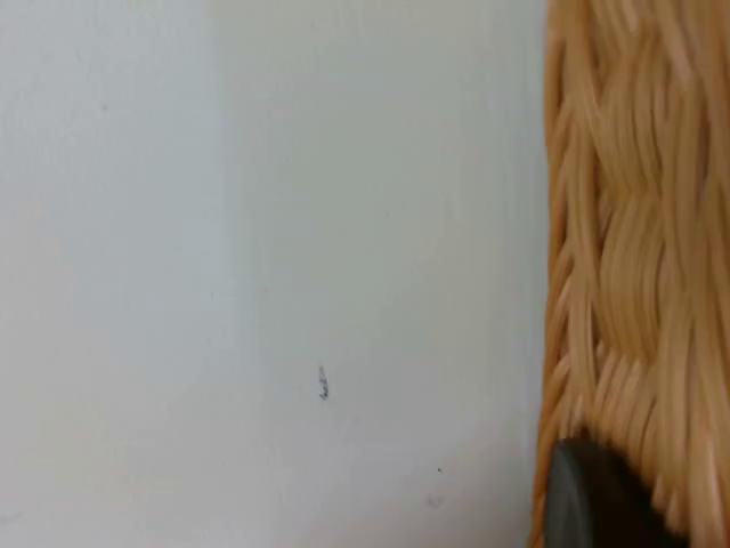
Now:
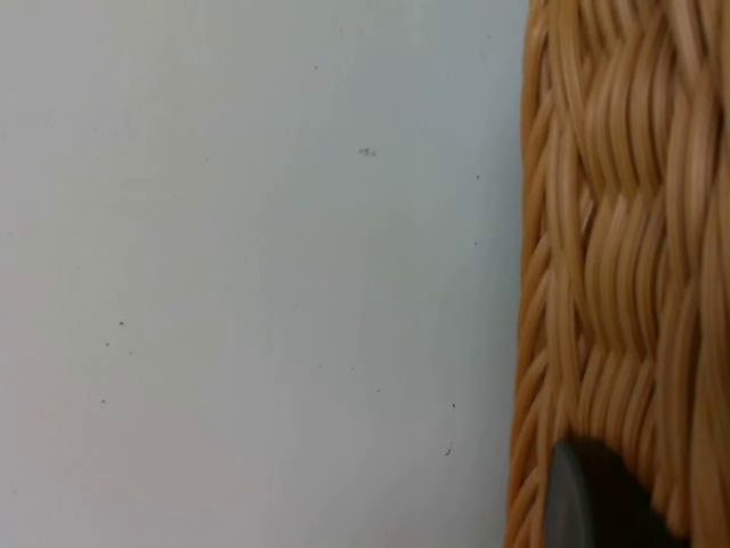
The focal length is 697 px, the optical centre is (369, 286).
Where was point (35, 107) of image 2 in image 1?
out of view
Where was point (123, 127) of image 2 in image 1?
out of view
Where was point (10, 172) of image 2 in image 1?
out of view
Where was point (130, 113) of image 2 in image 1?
out of view
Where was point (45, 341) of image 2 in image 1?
out of view
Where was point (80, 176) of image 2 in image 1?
out of view
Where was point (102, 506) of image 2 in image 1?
out of view
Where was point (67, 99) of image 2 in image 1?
out of view
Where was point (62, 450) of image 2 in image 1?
out of view
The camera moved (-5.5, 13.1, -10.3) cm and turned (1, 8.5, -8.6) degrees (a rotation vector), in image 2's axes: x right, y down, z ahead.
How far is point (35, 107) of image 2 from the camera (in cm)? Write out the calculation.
In image 1: out of view, so can't triangulate
Depth ≈ 18.5 cm
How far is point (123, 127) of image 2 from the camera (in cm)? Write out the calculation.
In image 1: out of view, so can't triangulate
Depth ≈ 19.7 cm
